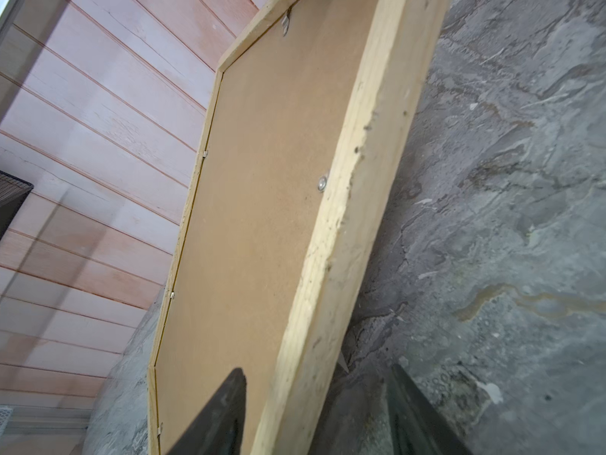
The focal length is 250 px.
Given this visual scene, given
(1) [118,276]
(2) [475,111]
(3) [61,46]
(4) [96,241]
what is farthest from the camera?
(1) [118,276]

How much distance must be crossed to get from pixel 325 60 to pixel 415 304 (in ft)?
0.48

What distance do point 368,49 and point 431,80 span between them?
18.8cm

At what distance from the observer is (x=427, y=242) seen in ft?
0.57

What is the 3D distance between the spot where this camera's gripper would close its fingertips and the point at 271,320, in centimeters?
4.3

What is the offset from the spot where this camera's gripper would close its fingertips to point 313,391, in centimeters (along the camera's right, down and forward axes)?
(0.1, 0.8, 0.8)

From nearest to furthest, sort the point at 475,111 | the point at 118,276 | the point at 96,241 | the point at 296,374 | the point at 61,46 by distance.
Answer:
the point at 296,374, the point at 475,111, the point at 61,46, the point at 96,241, the point at 118,276

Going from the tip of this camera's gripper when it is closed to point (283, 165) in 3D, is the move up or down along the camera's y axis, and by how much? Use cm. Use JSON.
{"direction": "up", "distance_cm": 8.8}

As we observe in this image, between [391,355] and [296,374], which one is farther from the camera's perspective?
[391,355]

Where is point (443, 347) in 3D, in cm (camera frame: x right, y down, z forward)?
(8.0, 6.4, 13.9)

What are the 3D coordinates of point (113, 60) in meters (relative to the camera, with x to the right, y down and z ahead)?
(-0.318, -0.262, 0.454)

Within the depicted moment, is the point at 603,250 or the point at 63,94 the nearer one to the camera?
the point at 603,250

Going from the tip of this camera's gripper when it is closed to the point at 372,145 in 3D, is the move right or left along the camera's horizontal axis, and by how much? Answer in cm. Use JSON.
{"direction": "right", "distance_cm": 2.2}

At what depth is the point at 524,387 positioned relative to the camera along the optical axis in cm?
10.9

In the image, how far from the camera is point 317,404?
0.10 metres

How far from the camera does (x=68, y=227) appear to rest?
500mm

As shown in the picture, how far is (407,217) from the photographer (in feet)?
0.63

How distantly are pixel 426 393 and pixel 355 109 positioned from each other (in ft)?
0.46

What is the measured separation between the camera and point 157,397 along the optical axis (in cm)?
29.6

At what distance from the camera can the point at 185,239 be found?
338 millimetres

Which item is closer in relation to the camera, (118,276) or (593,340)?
(593,340)

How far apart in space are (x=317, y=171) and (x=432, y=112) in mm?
160

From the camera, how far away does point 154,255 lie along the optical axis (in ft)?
1.88

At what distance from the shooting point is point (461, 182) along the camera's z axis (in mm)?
174

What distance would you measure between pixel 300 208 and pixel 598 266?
139 mm

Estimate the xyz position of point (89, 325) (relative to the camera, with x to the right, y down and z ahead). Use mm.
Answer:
(-459, 197, 566)

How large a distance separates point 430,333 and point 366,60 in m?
0.14
